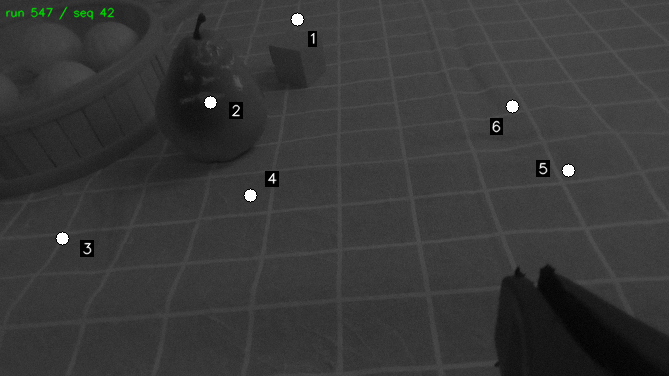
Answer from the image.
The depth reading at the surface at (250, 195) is 34 cm.
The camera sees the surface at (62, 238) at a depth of 33 cm.
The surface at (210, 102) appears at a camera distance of 33 cm.
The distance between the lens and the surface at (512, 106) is 38 cm.
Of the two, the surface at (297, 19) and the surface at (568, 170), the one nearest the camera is the surface at (568, 170).
